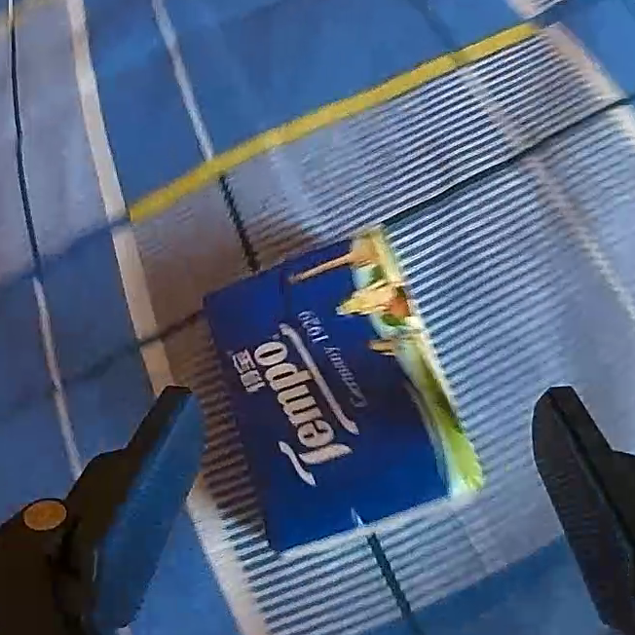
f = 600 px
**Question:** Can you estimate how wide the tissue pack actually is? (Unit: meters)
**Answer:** Somewhere near 0.049 m.

